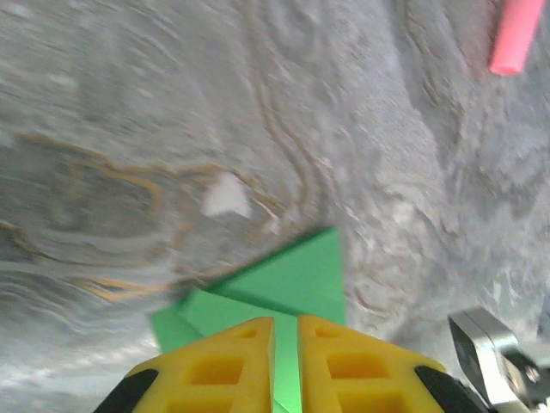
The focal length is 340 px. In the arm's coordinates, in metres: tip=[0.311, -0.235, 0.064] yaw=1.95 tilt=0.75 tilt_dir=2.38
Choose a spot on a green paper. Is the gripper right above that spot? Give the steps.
Green paper: pixel (210, 313)
Going straight down, the gripper lands at: (198, 280)
Offset right in the image ≈ 0.004 m
Offset up in the image ≈ -0.014 m
Image right, in the arm's axes = (cos(yaw), sin(yaw)) = (cos(1.95), sin(1.95)) = (-0.370, 0.929)
Image up, in the arm's axes = (-sin(yaw), cos(yaw)) = (-0.929, -0.370)
Move = offset right × image right + offset up × image up = 0.004 × (-0.370, 0.929) + (-0.014) × (-0.929, -0.370) = (0.012, 0.009) m
New position = tip + move = (0.311, -0.235) + (0.012, 0.009) = (0.323, -0.226) m
Distance to move = √(0.012² + 0.009²) = 0.015 m
Lined up (within 0.02 m)? 0.015 < 0.02, so yes
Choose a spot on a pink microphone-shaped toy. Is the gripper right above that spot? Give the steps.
Pink microphone-shaped toy: pixel (514, 12)
Going straight down, the gripper lands at: (198, 280)
Offset right in the image ≈ 0.255 m
Offset up in the image ≈ 0.154 m
Image right, in the arm's axes = (cos(yaw), sin(yaw)) = (cos(1.95), sin(1.95)) = (-0.370, 0.929)
Image up, in the arm's axes = (-sin(yaw), cos(yaw)) = (-0.929, -0.370)
Move = offset right × image right + offset up × image up = 0.255 × (-0.370, 0.929) + 0.154 × (-0.929, -0.370) = (-0.237, 0.180) m
New position = tip + move = (0.311, -0.235) + (-0.237, 0.180) = (0.074, -0.055) m
Distance to move = √((-0.237)² + 0.180²) = 0.298 m
Lined up (within 0.02 m)? 0.298 ≥ 0.02, so no
